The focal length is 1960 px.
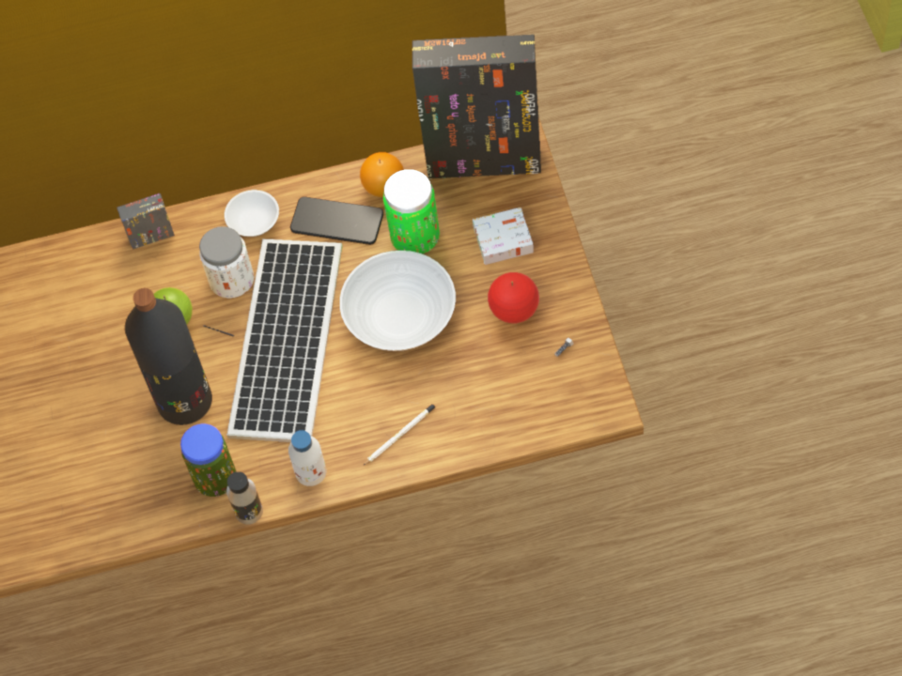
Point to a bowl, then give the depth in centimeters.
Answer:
(397,300), 310.7 centimeters

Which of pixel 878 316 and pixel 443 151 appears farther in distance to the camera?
pixel 878 316

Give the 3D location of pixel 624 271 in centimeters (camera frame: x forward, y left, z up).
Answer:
(404.0, -35.8, 13.7)

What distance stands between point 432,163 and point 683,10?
1378mm

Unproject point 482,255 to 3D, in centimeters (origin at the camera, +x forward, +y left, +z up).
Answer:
(313.6, -5.0, 13.2)

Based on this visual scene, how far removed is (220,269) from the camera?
3.057 meters

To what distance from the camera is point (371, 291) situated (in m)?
3.110

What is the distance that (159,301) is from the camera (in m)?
2.811

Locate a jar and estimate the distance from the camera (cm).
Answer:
(411, 211), 304.2 cm

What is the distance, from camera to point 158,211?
10.286 feet

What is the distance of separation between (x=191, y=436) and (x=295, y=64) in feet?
2.752

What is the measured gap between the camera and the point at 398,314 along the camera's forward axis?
309.5cm

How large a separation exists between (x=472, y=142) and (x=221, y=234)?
0.428 metres

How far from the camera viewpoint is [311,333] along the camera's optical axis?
307.3cm

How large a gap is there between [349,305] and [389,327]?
71 mm

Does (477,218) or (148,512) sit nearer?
(148,512)

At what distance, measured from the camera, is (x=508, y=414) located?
299.6 centimetres

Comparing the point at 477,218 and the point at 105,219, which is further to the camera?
the point at 105,219

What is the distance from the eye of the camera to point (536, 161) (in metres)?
3.186
